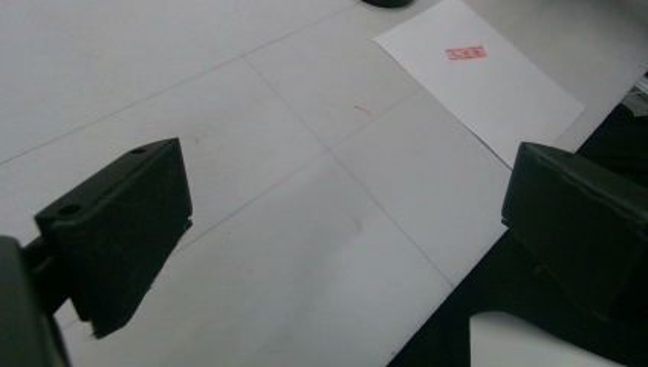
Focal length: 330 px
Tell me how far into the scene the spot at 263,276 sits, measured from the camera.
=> About 0.167 m.
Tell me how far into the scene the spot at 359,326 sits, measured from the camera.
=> About 0.165 m.
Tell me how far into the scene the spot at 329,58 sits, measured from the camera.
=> About 0.241 m.
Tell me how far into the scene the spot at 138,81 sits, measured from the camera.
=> About 0.204 m.
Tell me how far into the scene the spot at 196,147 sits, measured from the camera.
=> About 0.192 m.
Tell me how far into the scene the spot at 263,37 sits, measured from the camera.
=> About 0.239 m.
